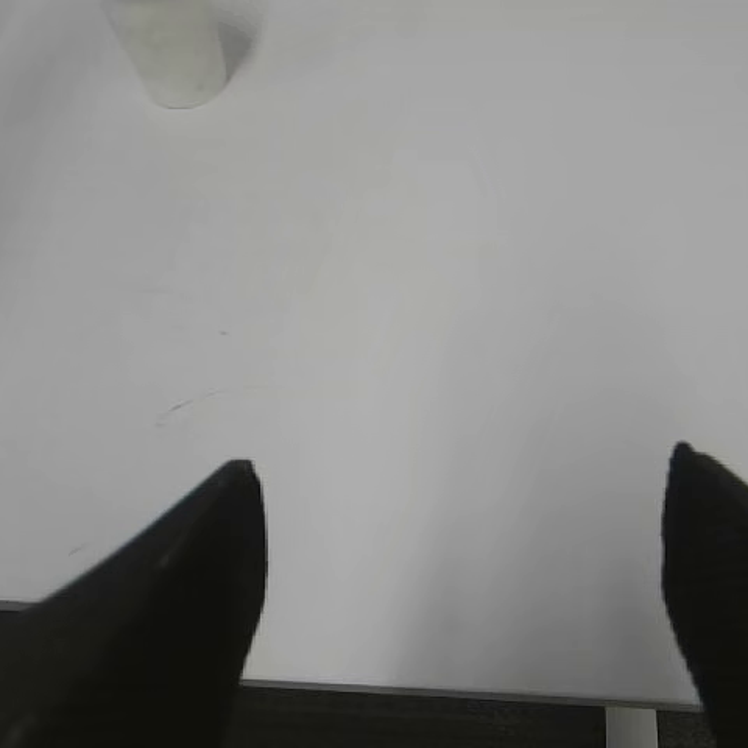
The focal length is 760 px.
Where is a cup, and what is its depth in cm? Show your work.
Location: (173, 53)
Edge pixels: (127, 54), (225, 54)
Apparent size = 225 - 127 = 98 px
Actual size ≈ 5.9 cm
Depth = focal length × actual size / apparent size = 760 × 5.9 / 98 = 45.8 cm
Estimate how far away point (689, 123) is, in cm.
48.9
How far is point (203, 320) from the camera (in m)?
0.407
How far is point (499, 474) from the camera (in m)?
0.357
